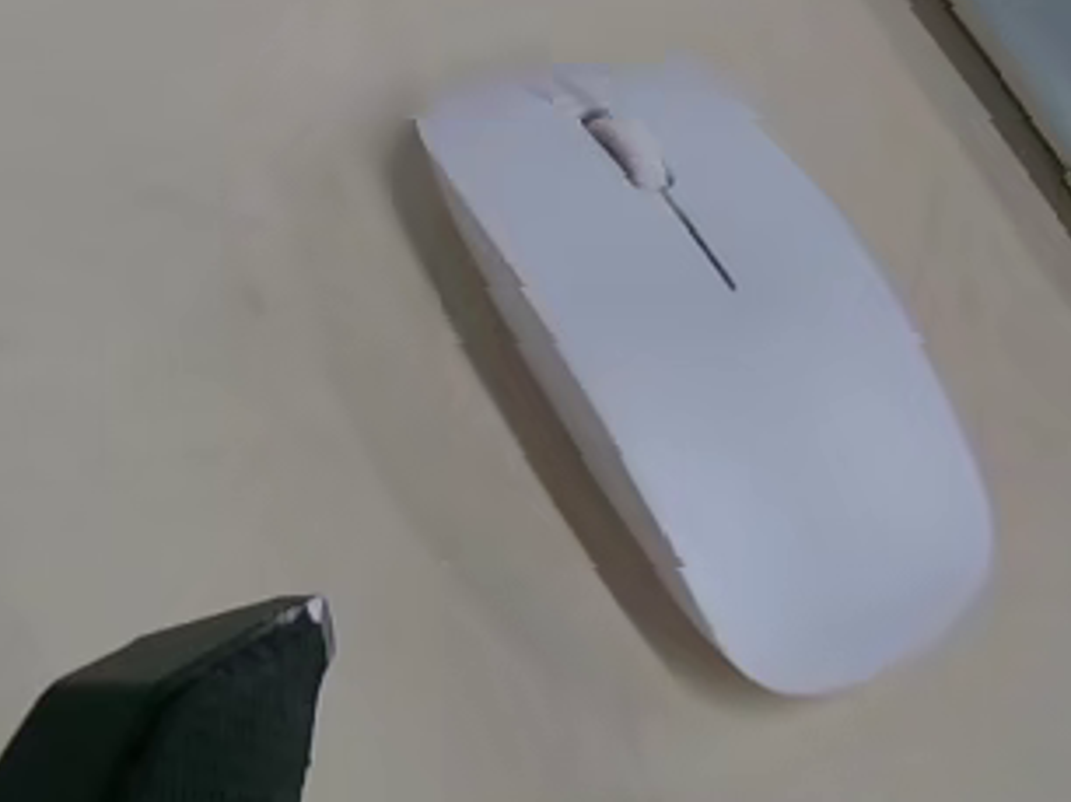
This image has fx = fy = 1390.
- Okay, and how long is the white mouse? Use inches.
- 4.2 inches.
